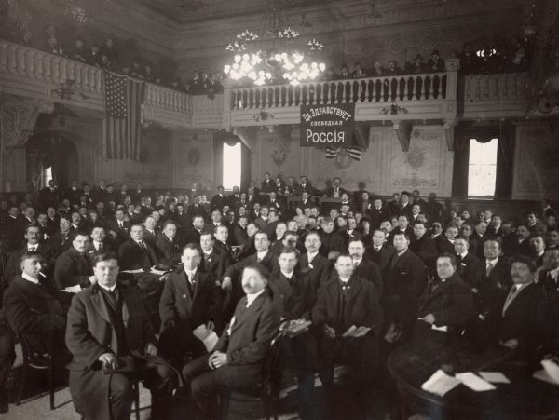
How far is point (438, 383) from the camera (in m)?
3.05
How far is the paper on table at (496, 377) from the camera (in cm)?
313.4
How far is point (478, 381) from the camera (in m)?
3.05
